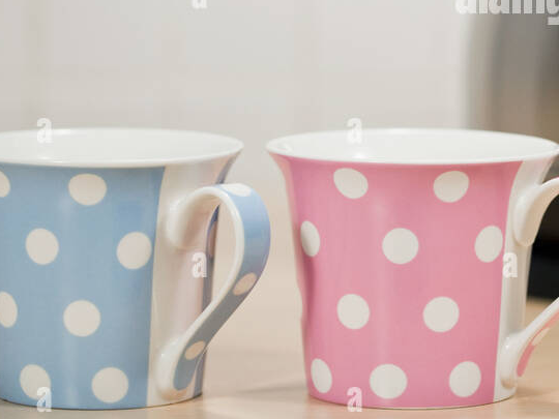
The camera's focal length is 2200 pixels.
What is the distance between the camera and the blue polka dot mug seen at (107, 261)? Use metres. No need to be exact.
Around 0.67 metres.

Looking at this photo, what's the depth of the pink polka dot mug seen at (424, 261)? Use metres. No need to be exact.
Depth: 0.67 metres.

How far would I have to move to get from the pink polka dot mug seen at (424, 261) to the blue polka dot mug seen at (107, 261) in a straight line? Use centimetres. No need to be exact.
Estimated: 10 centimetres.

